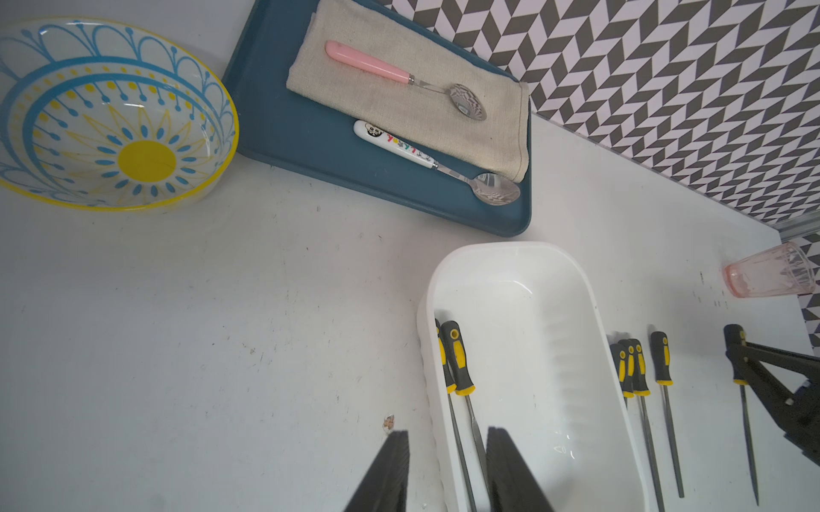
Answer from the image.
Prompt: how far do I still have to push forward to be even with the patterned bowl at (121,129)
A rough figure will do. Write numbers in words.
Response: Eighteen centimetres

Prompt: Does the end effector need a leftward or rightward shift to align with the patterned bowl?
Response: Left

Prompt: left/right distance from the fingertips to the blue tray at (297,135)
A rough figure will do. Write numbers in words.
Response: Thirteen centimetres to the left

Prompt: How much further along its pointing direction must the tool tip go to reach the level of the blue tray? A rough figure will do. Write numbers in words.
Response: Twenty-four centimetres

